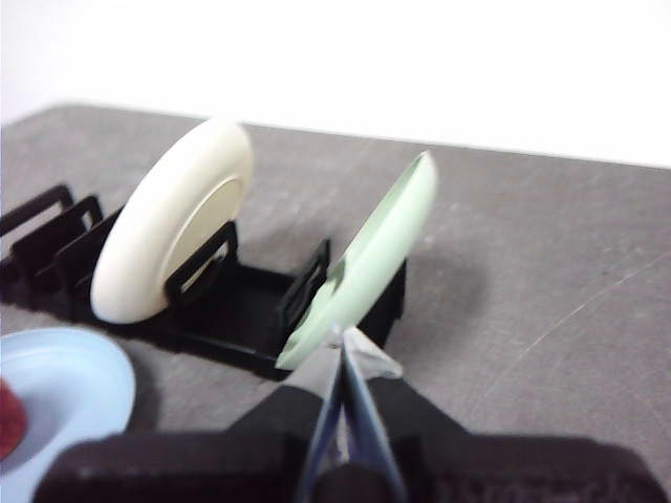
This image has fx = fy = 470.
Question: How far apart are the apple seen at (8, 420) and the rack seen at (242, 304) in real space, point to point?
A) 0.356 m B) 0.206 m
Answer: B) 0.206 m

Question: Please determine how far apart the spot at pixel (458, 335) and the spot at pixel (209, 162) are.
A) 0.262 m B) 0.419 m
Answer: A) 0.262 m

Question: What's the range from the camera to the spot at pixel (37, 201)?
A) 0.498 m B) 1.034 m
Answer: A) 0.498 m

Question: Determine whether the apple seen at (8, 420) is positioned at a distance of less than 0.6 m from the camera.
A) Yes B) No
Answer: A) Yes

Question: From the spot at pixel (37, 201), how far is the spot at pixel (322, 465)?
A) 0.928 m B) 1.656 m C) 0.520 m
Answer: C) 0.520 m

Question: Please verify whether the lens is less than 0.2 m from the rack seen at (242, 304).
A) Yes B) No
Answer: B) No

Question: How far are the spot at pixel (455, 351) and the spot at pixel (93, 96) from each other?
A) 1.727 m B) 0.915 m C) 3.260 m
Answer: B) 0.915 m

